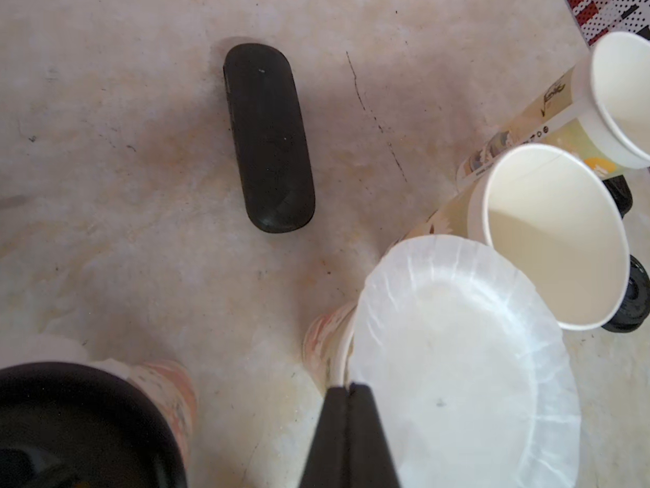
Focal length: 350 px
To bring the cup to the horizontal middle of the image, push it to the left.
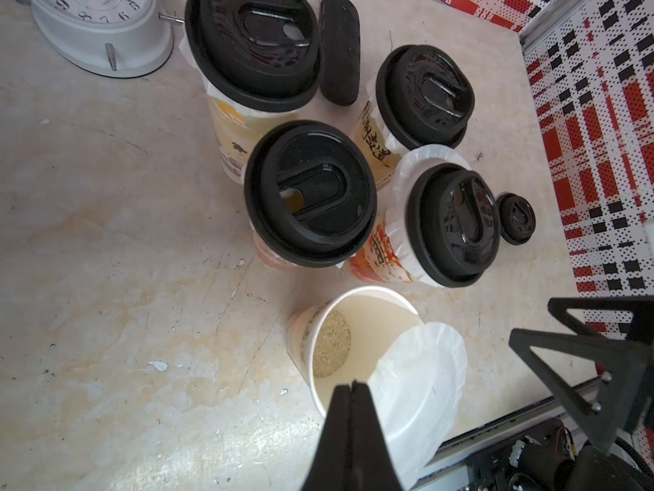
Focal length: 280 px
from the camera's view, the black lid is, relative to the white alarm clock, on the right.
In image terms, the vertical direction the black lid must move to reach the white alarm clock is up.
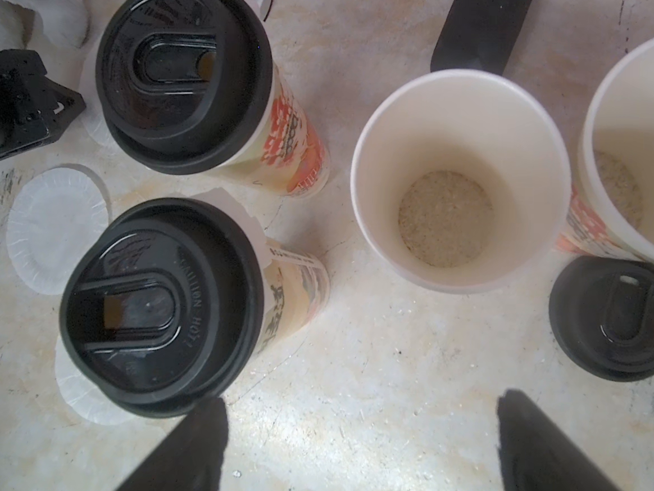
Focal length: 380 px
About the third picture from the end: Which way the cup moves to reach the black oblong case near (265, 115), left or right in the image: left.
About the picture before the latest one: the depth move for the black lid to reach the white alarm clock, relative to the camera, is farther
